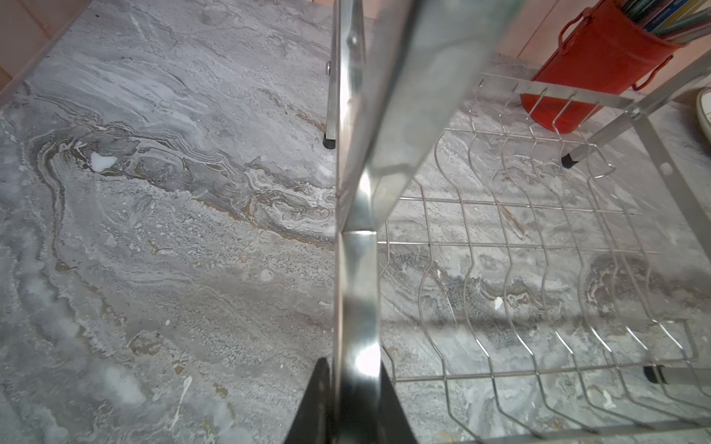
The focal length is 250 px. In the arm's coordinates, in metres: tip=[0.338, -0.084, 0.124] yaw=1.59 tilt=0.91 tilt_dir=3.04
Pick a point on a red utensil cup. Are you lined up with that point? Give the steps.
Red utensil cup: at (593, 69)
Going straight down, the gripper lands at: (345, 373)
Offset right in the picture ~ 0.286 m
Offset up in the picture ~ 0.276 m
Picture right, in the arm's axes = (cos(yaw), sin(yaw)) = (cos(1.59), sin(1.59)) = (-0.019, 1.000)
Picture up, in the arm's axes = (-sin(yaw), cos(yaw)) = (-1.000, -0.019)
Move = offset right * picture right + offset up * picture up = 0.286 * (-0.019, 1.000) + 0.276 * (-1.000, -0.019) = (-0.281, 0.281) m
Target = tip + move = (0.338, -0.084) + (-0.281, 0.281) = (0.057, 0.197) m
Length of the move = sqrt((-0.281)**2 + 0.281**2) = 0.397 m
Lined up (within 0.02 m)? 0.397 >= 0.02, so no
